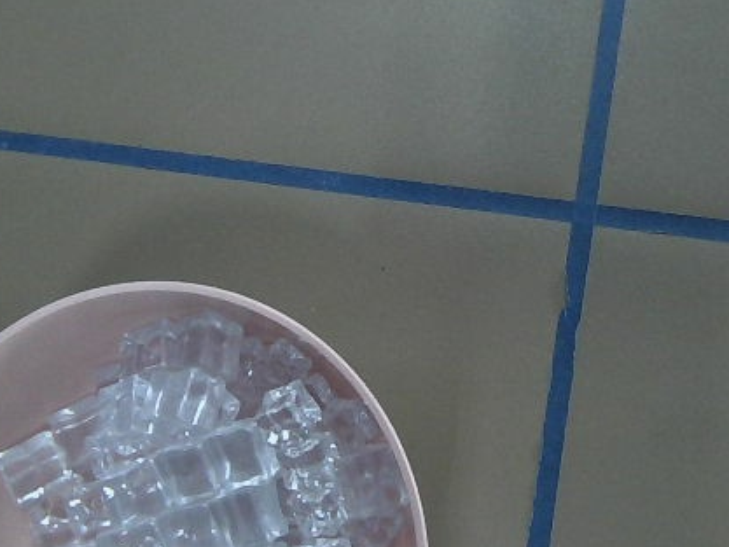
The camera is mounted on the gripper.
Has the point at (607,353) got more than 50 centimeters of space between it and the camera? No
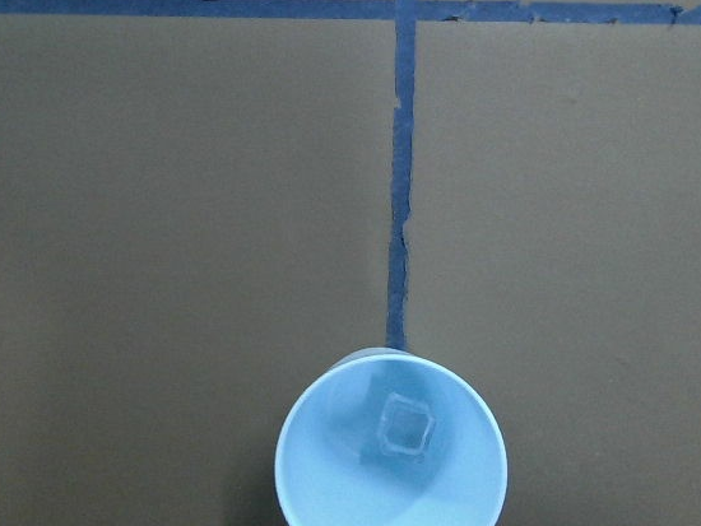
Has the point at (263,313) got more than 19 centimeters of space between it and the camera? Yes
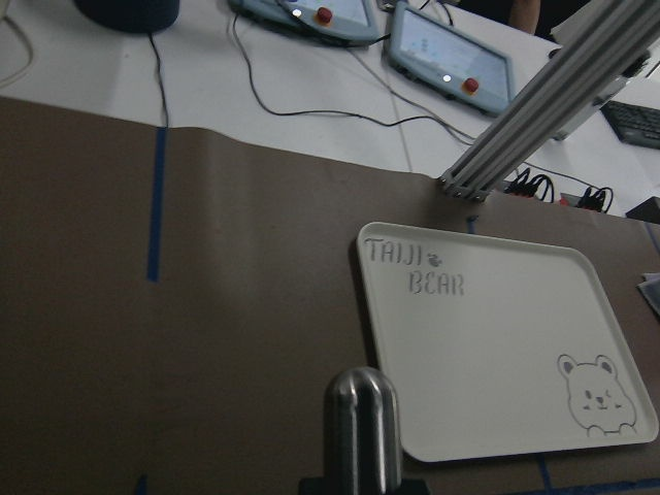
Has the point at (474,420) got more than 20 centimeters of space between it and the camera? Yes
